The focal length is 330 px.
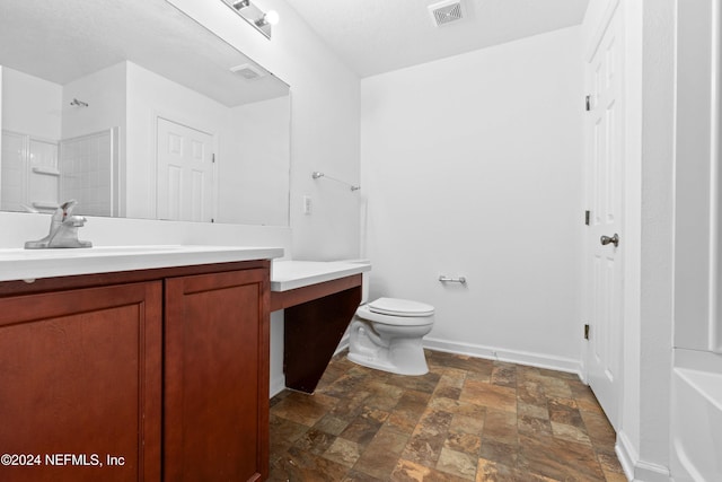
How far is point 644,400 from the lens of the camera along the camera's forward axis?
115 centimetres

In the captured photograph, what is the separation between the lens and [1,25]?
0.94m

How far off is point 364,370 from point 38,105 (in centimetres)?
200

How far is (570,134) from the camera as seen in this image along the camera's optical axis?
2.20 metres

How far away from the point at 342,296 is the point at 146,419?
104cm

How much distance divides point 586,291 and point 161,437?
2.24 meters

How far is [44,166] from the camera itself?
1020 millimetres

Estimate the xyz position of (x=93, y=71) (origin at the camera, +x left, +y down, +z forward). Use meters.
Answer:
(0.89, -0.56, 1.10)

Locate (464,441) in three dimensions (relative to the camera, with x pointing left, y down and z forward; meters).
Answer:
(-0.44, 0.86, 1.42)

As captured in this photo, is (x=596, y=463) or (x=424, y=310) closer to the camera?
(x=596, y=463)

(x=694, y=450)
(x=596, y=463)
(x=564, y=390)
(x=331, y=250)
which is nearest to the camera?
(x=694, y=450)

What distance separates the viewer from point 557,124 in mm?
2230

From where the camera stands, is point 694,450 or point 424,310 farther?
point 424,310

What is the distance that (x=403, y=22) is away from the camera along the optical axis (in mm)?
2154

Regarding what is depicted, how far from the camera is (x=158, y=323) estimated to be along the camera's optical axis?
0.77m

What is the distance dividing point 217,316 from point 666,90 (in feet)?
5.25

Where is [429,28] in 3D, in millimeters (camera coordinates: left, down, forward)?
(-455, -1414, 2219)

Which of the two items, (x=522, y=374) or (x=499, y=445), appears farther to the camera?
(x=522, y=374)

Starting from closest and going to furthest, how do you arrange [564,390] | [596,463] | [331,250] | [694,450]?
1. [694,450]
2. [596,463]
3. [564,390]
4. [331,250]

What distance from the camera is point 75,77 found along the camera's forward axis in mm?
1062

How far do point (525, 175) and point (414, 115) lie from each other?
0.97 m

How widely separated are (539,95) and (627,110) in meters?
1.10

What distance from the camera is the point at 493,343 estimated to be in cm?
243
